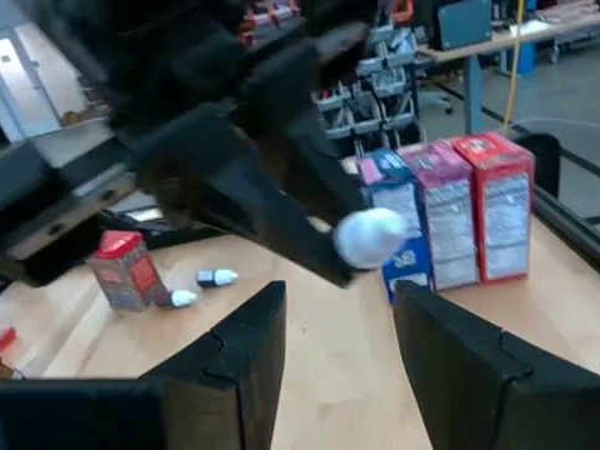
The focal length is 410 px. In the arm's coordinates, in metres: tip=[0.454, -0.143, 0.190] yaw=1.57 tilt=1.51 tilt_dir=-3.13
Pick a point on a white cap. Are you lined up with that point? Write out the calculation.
White cap: at (370, 233)
Spot straight below the gripper: below the picture
Error right in the picture ≈ 0.013 m
Error up in the picture ≈ 0.017 m
Picture right, in the arm's axes = (cos(yaw), sin(yaw)) = (cos(1.57), sin(1.57)) = (0.001, 1.000)
Picture up, in the arm's axes = (-sin(yaw), cos(yaw)) = (-1.000, 0.001)
Move = error right × picture right + error up × picture up = 0.013 × (0.001, 1.000) + 0.017 × (-1.000, 0.001) = (-0.017, 0.013) m
New position = tip + move = (0.454, -0.143) + (-0.017, 0.013) = (0.437, -0.130) m
Distance to move = √((-0.017)² + 0.013²) = 0.021 m
Lined up (within 0.02 m)? 0.021 ≥ 0.02, so no
